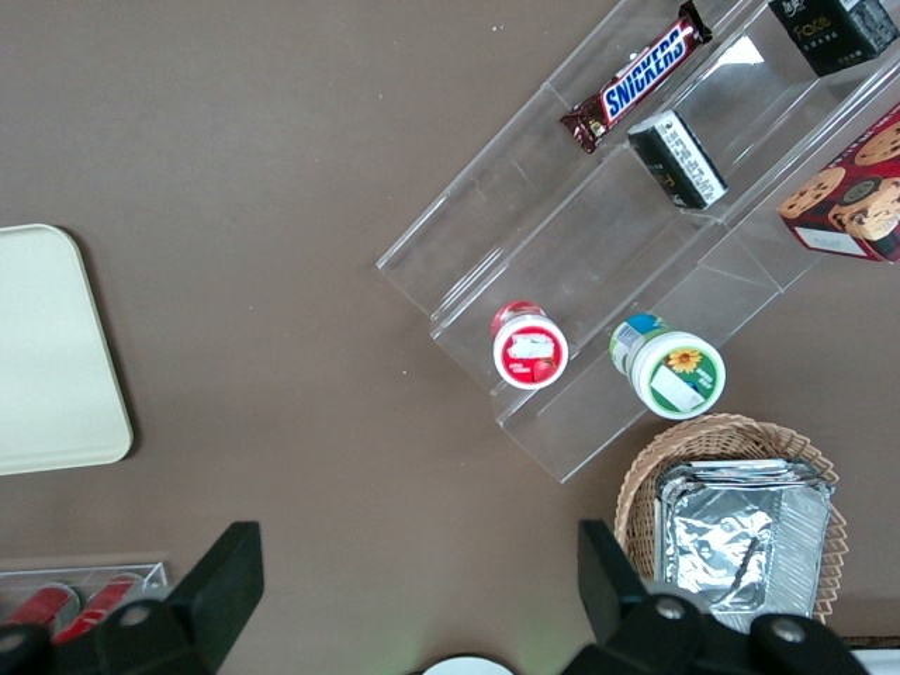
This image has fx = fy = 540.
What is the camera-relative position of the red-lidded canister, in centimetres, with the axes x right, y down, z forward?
5.4, 0.7, 39.6
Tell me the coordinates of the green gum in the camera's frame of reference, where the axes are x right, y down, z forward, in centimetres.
13.4, 2.0, 33.5
